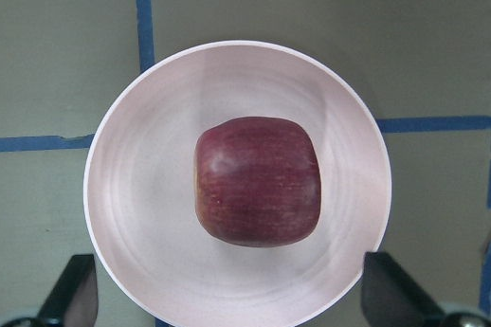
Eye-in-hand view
**Question:** Please state the horizontal and vertical adjustment that aligns the gripper's axis with the bowl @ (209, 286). No need to be exact.
**Answer:** 0.01 m to the left; 0.09 m down

**Question:** How much reach is still needed along the approach axis to get level with the bowl? No need to be exact.
**Answer:** approx. 0.14 m

